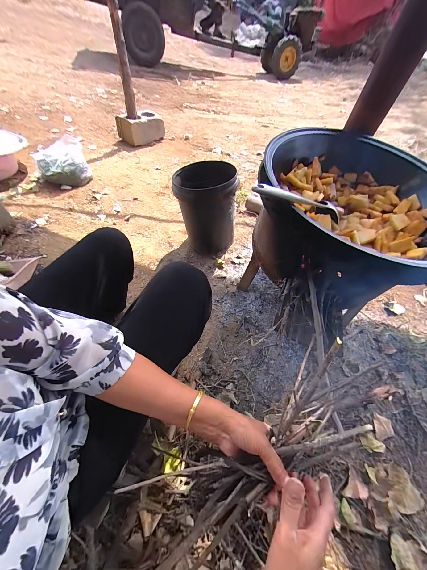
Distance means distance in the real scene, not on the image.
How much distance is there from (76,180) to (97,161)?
0.51 m

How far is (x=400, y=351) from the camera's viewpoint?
837mm

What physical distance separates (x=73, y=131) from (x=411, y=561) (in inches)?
133.74

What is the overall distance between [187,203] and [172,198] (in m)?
0.68

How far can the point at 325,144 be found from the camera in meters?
0.71

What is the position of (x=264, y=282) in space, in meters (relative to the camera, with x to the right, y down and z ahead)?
(0.234, -0.009, 0.936)

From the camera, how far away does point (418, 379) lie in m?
0.79

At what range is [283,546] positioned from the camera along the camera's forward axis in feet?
0.76

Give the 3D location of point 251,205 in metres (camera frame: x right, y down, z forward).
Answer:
(0.257, -0.534, 1.378)

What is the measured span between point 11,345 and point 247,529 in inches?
28.63

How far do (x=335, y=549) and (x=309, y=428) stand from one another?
0.54 metres

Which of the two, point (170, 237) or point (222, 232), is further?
point (170, 237)

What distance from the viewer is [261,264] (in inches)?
28.41

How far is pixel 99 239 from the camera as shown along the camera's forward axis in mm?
560

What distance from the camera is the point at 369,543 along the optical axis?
1.826 feet

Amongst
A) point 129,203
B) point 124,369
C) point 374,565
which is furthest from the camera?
point 129,203

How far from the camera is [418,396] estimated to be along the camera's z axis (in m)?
0.76

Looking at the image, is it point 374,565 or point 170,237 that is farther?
point 170,237

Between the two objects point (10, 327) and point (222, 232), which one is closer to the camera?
point (10, 327)

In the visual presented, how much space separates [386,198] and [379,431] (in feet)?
2.57

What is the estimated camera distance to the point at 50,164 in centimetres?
139.6

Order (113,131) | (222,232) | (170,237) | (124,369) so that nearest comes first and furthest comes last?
1. (124,369)
2. (222,232)
3. (170,237)
4. (113,131)

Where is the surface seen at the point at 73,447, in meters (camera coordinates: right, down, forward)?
(-0.201, 0.233, 0.293)
